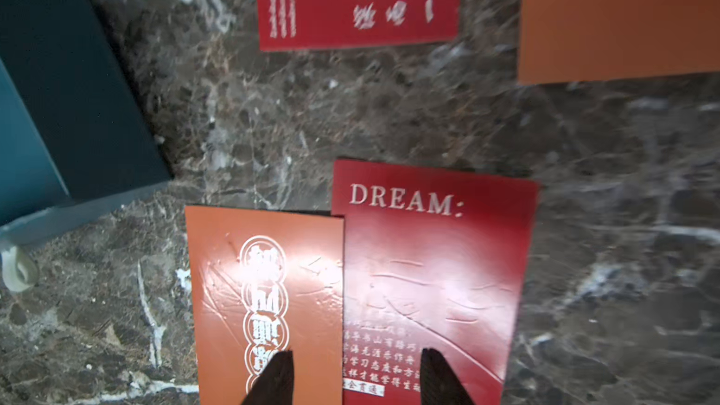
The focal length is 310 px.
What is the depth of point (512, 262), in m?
0.156
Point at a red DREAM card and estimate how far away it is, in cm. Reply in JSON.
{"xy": [438, 227], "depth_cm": 16.1}
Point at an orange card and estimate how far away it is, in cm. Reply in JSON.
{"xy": [265, 258], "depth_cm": 18.4}
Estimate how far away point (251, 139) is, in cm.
17.3
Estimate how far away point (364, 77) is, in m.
0.156
